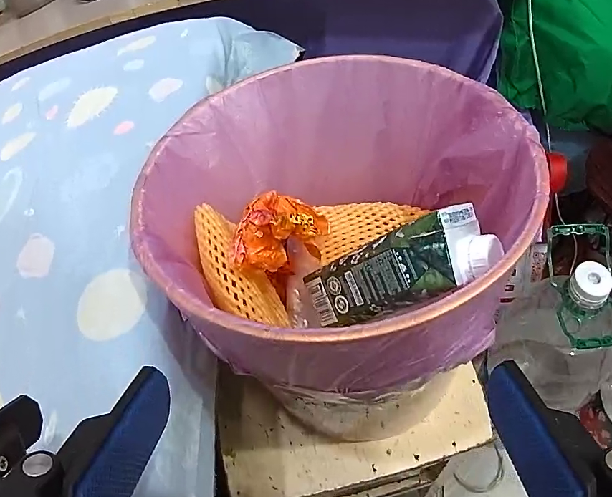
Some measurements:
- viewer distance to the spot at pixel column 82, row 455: 0.073 m.
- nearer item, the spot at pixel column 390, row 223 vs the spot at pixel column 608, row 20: The spot at pixel column 390, row 223.
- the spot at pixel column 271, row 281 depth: 0.320 m.
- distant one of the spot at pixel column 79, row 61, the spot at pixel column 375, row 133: The spot at pixel column 79, row 61.
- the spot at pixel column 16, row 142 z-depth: 0.394 m.
